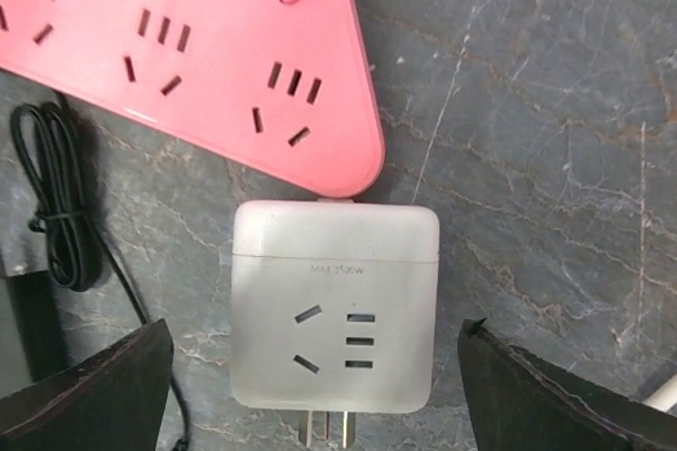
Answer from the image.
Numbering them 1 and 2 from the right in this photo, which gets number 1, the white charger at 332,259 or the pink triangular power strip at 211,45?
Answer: the white charger
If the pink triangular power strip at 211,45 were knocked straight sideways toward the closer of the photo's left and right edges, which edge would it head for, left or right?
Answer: left
